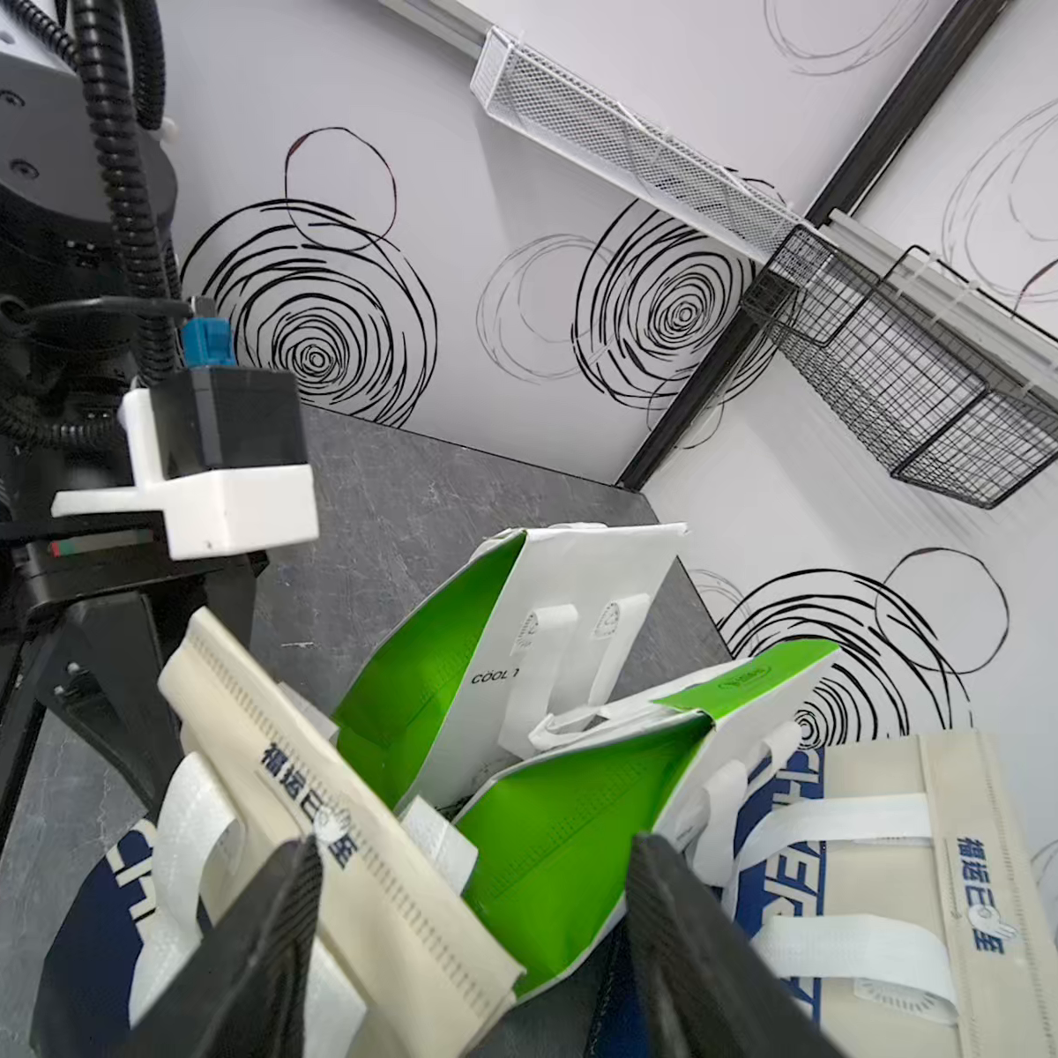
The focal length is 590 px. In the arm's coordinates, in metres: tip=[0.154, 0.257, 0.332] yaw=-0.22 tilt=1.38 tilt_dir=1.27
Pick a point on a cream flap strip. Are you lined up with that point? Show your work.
Cream flap strip: pixel (429, 972)
Going straight down, the gripper lands at: (363, 987)
Gap right in the picture ≈ 0.011 m
Gap up in the picture ≈ 0.001 m
Picture right, in the arm's axes = (cos(yaw), sin(yaw)) = (cos(-0.22), sin(-0.22)) = (0.976, -0.218)
Picture up, in the arm's axes = (-sin(yaw), cos(yaw)) = (0.218, 0.976)
Move = gap right × picture right + gap up × picture up = 0.011 × (0.976, -0.218) + 0.001 × (0.218, 0.976) = (0.011, -0.001) m
Target = tip + move = (0.154, 0.257) + (0.011, -0.001) = (0.165, 0.256) m
Length of the move = √(0.011² + (-0.001)²) = 0.011 m
Lined up (within 0.02 m)? 0.011 < 0.02, so yes
